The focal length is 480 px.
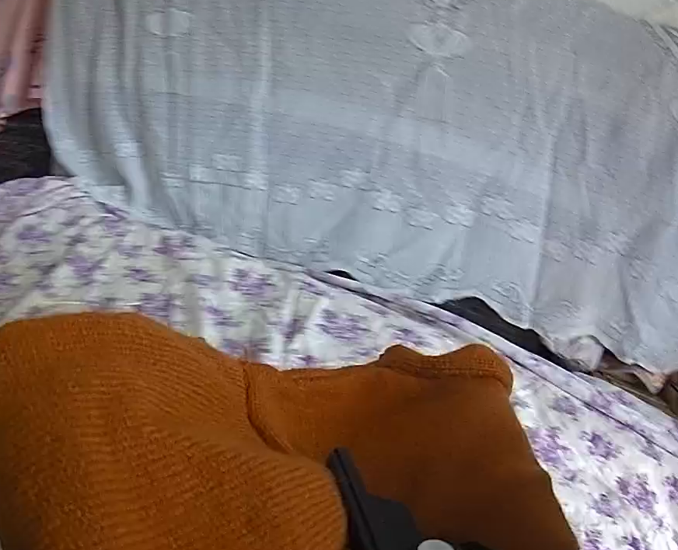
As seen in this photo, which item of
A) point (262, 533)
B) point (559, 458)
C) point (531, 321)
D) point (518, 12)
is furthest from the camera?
point (531, 321)

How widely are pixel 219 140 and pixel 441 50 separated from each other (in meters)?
0.39

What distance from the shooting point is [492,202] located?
2.408 feet

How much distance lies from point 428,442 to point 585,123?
0.70 metres

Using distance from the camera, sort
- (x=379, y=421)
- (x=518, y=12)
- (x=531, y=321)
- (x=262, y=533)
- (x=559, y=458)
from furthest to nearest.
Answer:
(x=531, y=321) → (x=518, y=12) → (x=559, y=458) → (x=379, y=421) → (x=262, y=533)

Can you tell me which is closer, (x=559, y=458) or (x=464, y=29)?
(x=559, y=458)

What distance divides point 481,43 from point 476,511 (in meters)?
0.70

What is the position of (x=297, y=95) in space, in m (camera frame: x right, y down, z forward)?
(-0.055, -0.287, 0.725)

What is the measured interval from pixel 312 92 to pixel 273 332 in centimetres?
38.4

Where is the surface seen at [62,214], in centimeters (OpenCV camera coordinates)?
(-49.4, -12.7, 76.6)

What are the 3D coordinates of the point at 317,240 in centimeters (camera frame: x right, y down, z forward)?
(-3.5, -5.9, 81.1)

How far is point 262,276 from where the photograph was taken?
0.72 meters

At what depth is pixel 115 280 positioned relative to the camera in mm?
637

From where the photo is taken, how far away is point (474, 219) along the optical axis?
747 millimetres

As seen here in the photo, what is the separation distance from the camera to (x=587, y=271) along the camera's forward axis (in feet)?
2.35

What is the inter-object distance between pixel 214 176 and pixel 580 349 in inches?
27.39

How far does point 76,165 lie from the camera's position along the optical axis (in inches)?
33.81

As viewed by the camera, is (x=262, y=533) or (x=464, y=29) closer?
(x=262, y=533)

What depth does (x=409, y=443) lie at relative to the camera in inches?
5.31

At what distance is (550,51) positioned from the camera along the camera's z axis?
63.5 centimetres

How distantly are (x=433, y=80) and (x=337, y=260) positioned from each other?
0.34 m

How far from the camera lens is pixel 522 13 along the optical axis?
623mm

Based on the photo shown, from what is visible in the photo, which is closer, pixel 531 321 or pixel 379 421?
pixel 379 421
